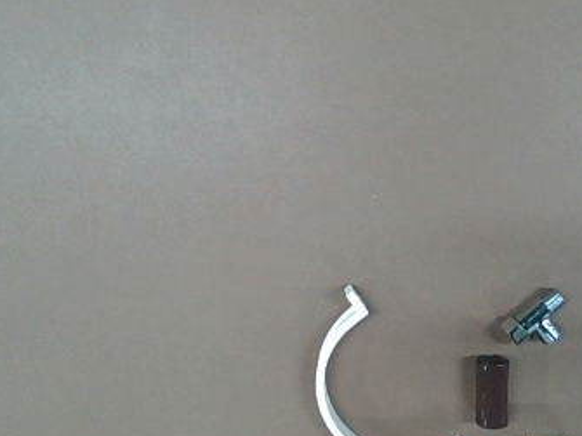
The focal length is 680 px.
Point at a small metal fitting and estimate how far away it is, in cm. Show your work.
Location: (530, 322)
Opposite edges: (516, 342), (564, 302)
Size in the image = √((564 − 516)² + (342 − 302)²) = 62 px
Actual size ≈ 5.5 cm
Depth = focal length × actual size / size in the image = 680 × 5.5 / 62 = 60.3 cm
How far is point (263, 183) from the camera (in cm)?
59.6
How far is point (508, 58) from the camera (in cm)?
58.4
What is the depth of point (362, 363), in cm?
61.7
